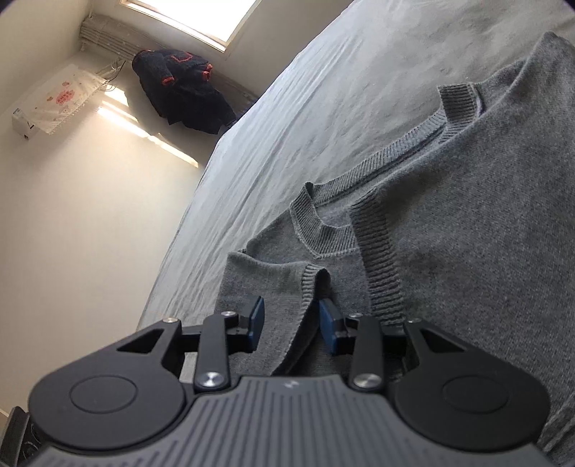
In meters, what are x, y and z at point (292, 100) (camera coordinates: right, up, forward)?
(0.006, 0.333, 0.585)

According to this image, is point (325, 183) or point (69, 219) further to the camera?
point (69, 219)

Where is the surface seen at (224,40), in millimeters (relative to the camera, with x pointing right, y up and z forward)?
(-607, 1823, 1899)

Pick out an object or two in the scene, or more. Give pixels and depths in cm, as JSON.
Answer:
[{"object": "grey sweater", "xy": [467, 200], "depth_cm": 10.2}, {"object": "dark jacket", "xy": [179, 89], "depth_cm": 186.7}, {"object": "ribbed cuff", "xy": [316, 276], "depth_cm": 16.3}]

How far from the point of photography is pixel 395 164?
0.180 metres

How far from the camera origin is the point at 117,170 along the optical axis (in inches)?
67.32

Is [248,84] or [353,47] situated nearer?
[353,47]

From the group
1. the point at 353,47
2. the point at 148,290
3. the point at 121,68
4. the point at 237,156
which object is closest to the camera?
the point at 353,47

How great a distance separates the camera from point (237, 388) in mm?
55

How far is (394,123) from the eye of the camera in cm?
20.6

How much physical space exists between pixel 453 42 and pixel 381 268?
9.43 inches

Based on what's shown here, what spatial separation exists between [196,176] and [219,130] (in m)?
0.468

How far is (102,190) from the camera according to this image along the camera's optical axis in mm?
1580

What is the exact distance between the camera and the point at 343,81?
37.0 centimetres

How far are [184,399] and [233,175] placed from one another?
2.336 ft

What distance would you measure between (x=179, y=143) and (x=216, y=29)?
1145 mm

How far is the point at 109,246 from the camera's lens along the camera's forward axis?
4.908 ft

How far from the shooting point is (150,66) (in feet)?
5.749
